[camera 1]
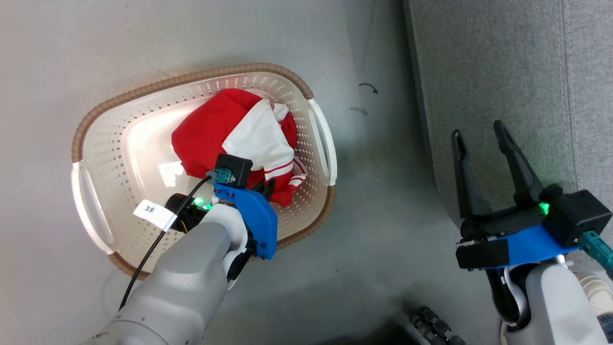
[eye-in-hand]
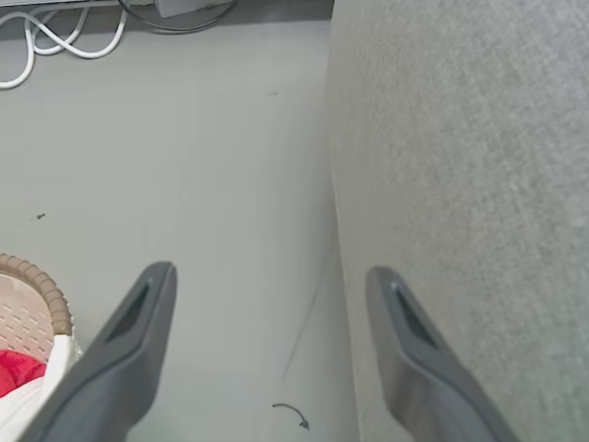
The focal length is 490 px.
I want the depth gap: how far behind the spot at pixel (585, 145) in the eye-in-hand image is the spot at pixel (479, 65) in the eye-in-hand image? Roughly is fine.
0.04 m
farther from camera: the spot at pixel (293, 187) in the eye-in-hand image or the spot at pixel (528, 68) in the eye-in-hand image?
The spot at pixel (293, 187) in the eye-in-hand image
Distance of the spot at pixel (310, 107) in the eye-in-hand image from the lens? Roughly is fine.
0.60 m
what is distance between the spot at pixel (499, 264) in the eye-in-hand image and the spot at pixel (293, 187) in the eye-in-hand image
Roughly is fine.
0.40 m
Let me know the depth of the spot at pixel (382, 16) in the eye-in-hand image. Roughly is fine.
0.23 m
